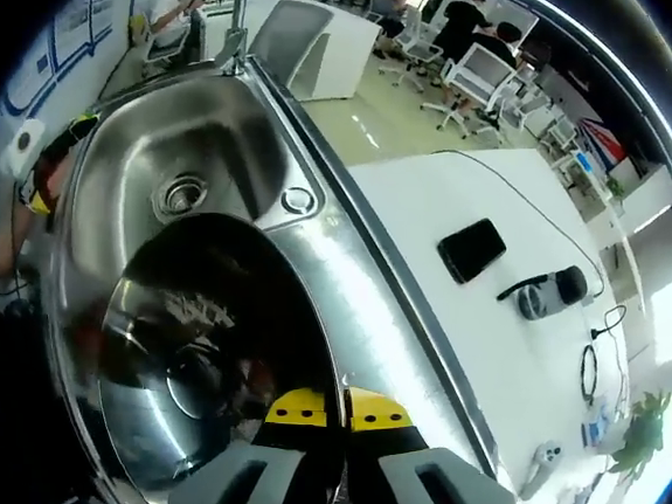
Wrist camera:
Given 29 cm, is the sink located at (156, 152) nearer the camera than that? no
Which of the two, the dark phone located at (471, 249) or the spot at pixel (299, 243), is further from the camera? It would be the dark phone located at (471, 249).
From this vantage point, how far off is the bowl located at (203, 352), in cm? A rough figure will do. It's roughly 15 cm from the lens.
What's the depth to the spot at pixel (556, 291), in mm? The camera is 282 mm from the spot at pixel (556, 291).
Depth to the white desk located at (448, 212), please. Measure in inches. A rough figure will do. About 16 in from the camera.
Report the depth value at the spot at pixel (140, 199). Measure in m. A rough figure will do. Depth: 0.37 m.
